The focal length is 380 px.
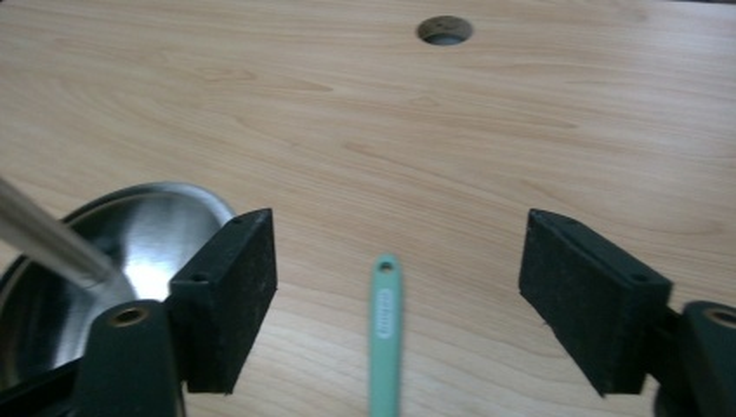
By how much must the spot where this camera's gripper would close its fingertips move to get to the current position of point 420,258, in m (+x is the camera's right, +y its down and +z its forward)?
(0.020, 0.020, 0.088)

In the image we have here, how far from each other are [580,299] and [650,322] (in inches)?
0.49

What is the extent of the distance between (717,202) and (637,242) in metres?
0.06

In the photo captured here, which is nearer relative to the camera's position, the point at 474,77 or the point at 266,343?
the point at 266,343

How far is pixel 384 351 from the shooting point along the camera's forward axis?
169mm

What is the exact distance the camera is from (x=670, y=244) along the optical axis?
0.627 ft

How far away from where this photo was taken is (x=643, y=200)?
8.18 inches

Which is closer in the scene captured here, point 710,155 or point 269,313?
point 269,313

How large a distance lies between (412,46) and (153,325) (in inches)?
12.32

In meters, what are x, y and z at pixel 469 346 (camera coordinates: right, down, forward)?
(0.047, 0.063, 0.171)

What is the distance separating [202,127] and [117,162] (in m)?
0.06

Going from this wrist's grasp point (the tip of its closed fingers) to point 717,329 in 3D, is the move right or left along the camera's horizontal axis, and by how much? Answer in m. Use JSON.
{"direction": "right", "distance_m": 0.046}

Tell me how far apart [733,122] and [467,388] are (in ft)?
0.79

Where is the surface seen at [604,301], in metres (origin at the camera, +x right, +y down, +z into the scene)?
(0.045, 0.018, 0.071)

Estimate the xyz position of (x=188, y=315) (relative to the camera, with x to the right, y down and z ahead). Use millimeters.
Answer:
(-31, 19, 66)

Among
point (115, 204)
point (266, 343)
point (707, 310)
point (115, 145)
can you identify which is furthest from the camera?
point (115, 145)

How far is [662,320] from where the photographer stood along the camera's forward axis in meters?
0.07

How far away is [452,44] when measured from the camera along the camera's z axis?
12.64 inches

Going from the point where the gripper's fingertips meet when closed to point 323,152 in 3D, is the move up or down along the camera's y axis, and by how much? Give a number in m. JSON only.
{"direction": "up", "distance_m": 0.044}

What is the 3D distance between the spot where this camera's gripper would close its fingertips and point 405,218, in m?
0.10

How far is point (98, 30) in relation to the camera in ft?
1.30

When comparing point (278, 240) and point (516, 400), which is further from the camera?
point (278, 240)

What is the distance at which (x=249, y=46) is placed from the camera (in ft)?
1.15

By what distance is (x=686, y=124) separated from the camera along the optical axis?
9.37 inches

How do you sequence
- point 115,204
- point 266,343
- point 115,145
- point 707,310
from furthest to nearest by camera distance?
point 115,145, point 115,204, point 266,343, point 707,310

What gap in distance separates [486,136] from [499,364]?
0.14m

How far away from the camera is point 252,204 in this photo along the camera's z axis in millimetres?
234
